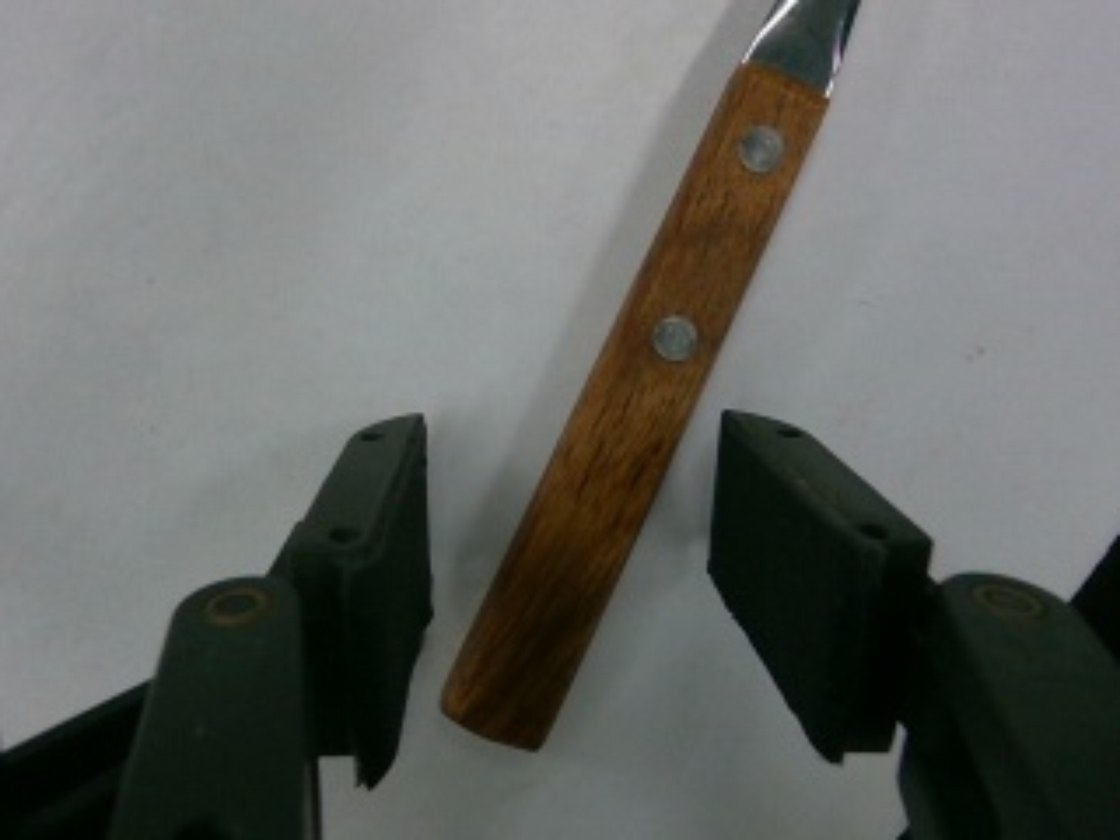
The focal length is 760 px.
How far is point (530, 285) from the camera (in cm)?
11.1
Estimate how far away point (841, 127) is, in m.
0.111
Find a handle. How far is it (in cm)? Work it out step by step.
Pixel: (624, 411)
Edge pixels: (486, 733), (790, 83)
Size in pixels = √((790 - 486)² + (733 - 83)²) = 718 px
Real size ≈ 9.7 cm
Distance from the camera = focal length · real size / size in pixels = 760 · 9.7 / 718 = 10.3 cm
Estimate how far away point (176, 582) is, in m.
0.112
